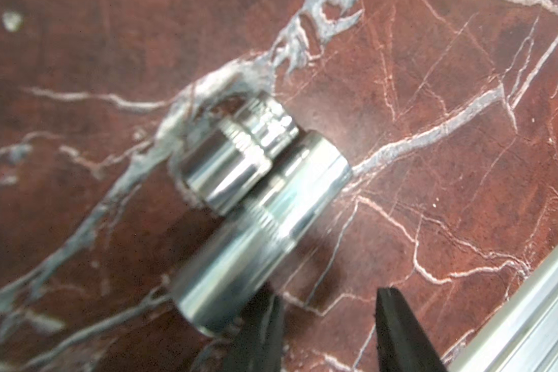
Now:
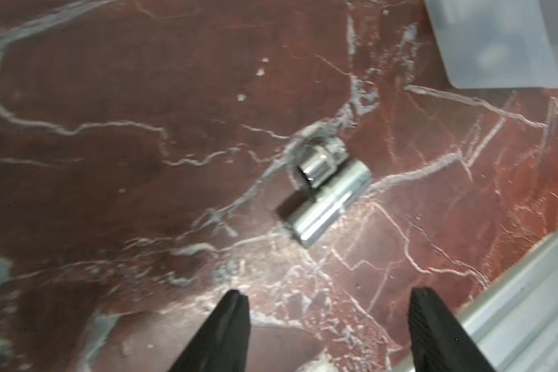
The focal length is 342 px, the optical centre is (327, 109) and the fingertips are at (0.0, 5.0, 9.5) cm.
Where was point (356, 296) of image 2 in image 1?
[334, 350]
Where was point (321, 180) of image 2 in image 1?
[240, 191]
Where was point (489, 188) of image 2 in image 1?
[540, 137]
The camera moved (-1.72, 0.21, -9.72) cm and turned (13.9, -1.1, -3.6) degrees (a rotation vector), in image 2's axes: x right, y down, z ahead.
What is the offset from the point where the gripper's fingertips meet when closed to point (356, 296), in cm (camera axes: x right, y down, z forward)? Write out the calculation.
Match in image 1: (334, 350)
Lens distortion: small
Corrected for the turn = (334, 350) rotated by (-13.9, 1.1, 3.6) degrees = (321, 504)
Disparity in y = 504 − 296 = 208 px
Pixels from centre = 504 − 109 = 395 px
Depth = (focal length × move down − pixels from centre × move ahead) ÷ disparity = (342 × 0.21 − 395 × (-9.72)) ÷ 208 = (71.82 − (-3839.4)) ÷ 208 = 3911.22 ÷ 208 = 18.8 cm
Right of the camera ≈ 1.6 cm
Down from the camera ≈ 9.6 cm
Offset = (right, down, depth) − fingertips = (1.6, 9.6, 18.8) − (0.0, 5.0, 9.5) = (1.6, 4.6, 9.3) cm
Would the fingertips close on that exact spot? no
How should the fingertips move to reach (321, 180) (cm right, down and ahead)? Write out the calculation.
Match in image 1: (240, 191)
Lens distortion: small
Corrected for the turn = (240, 191) rotated by (-13.9, 1.1, 3.6) degrees = (231, 279)
Disparity in y = 279 − 180 = 99 px
Pixels from centre = 279 − 109 = 170 px
Depth = (focal length × move down − pixels from centre × move ahead) ÷ disparity = (342 × 0.21 − 170 × (-9.72)) ÷ 99 = (71.82 − (-1652.4)) ÷ 99 = 1724.22 ÷ 99 = 17.4 cm
Right of the camera ≈ -0.3 cm
Down from the camera ≈ 3.4 cm
Offset = (right, down, depth) − fingertips = (-0.3, 3.4, 17.4) − (0.0, 5.0, 9.5) = (-0.3, -1.6, 7.9) cm
Would the fingertips close on that exact spot? no
